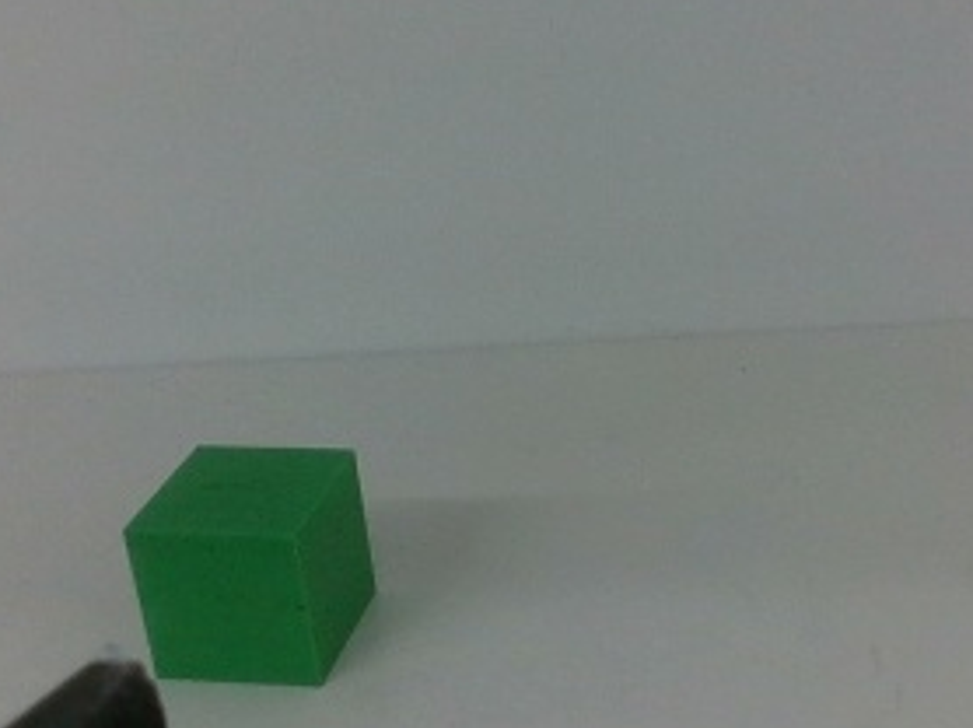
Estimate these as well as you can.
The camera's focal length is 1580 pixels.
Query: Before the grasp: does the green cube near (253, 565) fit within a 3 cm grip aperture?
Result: No.
